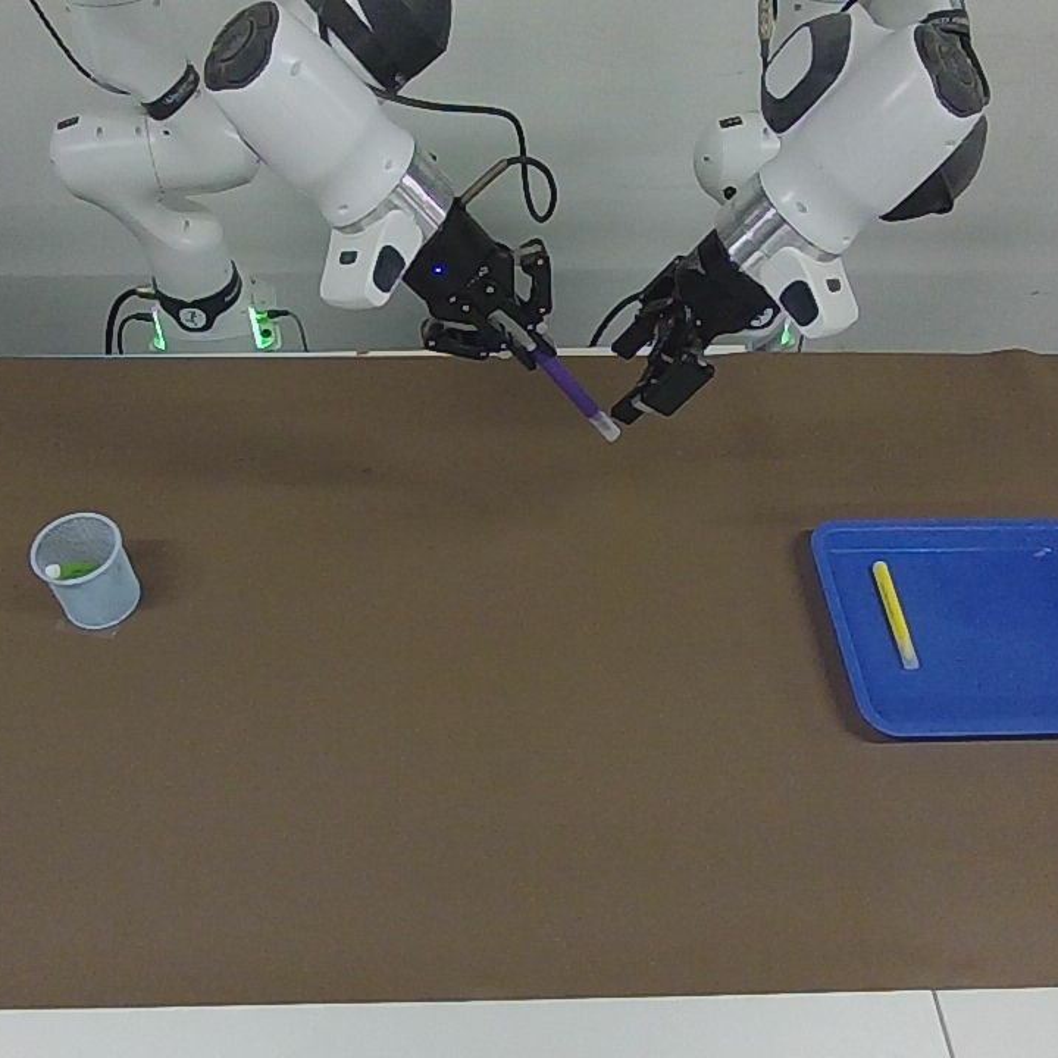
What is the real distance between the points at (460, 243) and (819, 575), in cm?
58.2
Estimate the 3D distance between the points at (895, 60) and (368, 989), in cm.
81.4
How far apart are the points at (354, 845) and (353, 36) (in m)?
0.689
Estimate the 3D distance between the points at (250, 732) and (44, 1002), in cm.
28.4
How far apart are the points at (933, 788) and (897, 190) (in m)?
0.593
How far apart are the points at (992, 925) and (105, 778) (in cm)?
85.2
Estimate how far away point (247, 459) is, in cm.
113.4
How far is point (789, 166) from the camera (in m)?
0.626
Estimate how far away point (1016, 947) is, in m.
0.815
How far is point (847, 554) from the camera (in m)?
1.051
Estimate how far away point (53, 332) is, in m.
1.986
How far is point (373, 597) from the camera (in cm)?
102.0
